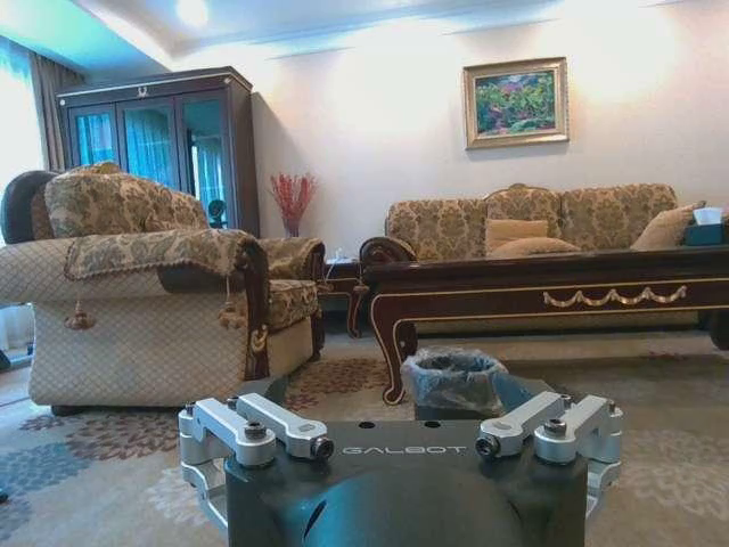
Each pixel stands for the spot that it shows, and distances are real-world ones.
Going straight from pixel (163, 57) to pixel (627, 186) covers 397 cm.
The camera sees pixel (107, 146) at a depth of 379 cm.
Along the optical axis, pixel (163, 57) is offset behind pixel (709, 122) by 56 cm.
